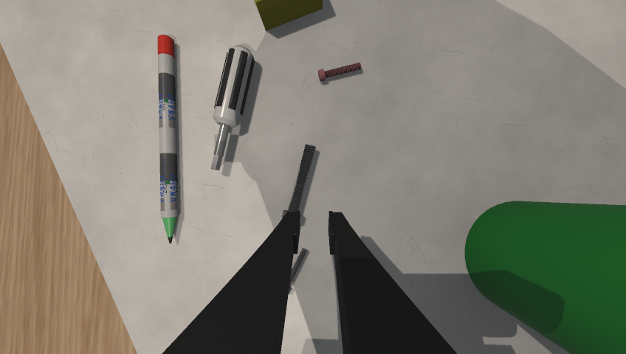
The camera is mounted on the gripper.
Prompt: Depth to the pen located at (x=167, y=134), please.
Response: around 15.6cm

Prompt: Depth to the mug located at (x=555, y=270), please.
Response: around 9.2cm

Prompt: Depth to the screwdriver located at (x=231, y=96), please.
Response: around 14.8cm

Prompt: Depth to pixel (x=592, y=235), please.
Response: around 8.7cm

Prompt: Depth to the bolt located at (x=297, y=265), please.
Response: around 15.0cm

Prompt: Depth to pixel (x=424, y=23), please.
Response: around 16.3cm

